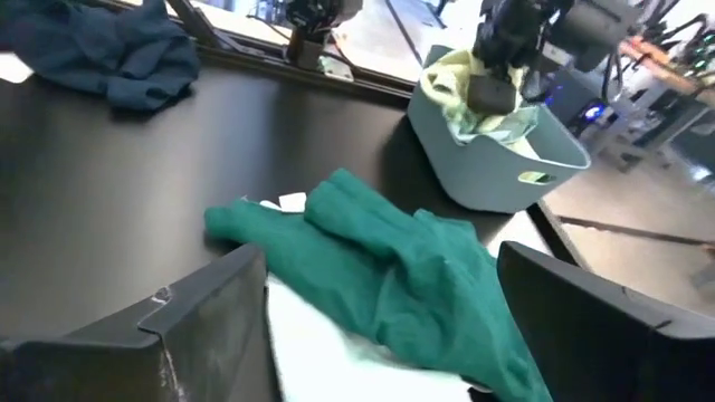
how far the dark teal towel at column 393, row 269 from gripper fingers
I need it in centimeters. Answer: roughly 21.1 cm
